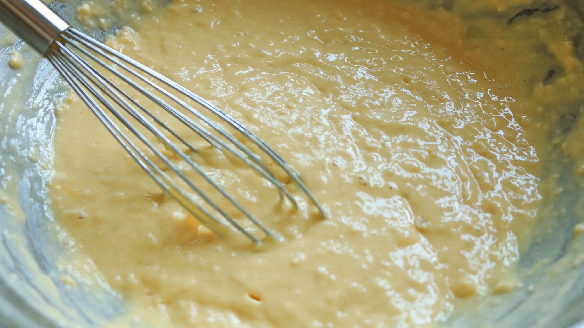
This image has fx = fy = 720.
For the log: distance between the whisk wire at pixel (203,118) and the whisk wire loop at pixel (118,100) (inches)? 1.3
